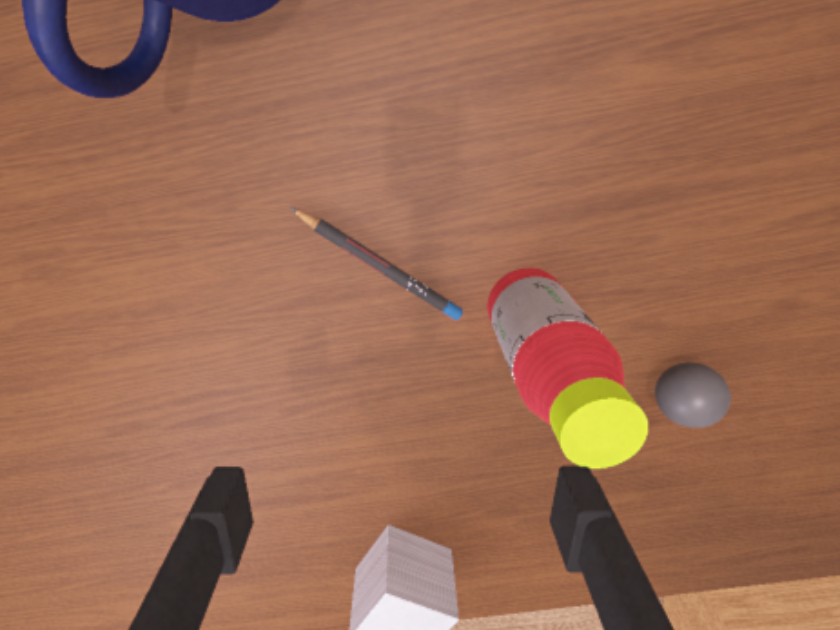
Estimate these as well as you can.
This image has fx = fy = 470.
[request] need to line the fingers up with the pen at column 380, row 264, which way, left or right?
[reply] Left.
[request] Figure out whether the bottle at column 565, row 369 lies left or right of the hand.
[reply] Right.
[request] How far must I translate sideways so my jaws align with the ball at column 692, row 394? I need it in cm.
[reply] 15.9 cm to the right.
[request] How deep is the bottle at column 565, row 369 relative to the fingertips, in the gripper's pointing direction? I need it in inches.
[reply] 1.7 in.
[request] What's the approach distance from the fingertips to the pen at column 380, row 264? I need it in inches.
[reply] 5.1 in.
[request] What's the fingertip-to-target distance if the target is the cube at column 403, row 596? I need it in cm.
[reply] 19.5 cm.
